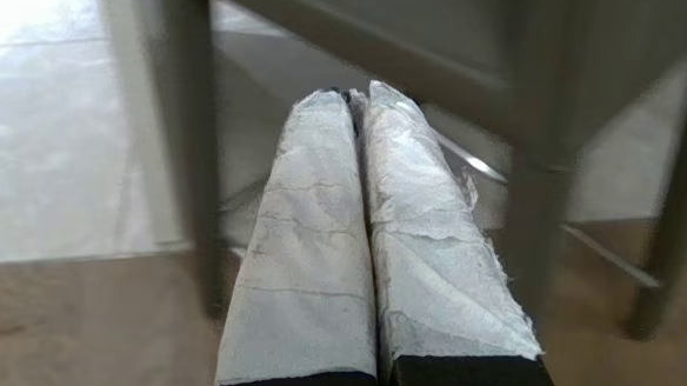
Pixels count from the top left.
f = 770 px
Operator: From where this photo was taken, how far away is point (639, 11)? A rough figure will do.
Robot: 17 inches
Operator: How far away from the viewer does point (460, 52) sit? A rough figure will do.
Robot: 20 inches
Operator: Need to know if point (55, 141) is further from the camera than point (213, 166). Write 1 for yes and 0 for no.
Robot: 1
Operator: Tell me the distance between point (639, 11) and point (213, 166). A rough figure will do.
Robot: 21 inches
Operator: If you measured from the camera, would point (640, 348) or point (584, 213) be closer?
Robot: Point (640, 348)
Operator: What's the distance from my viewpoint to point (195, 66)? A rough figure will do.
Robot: 30 inches
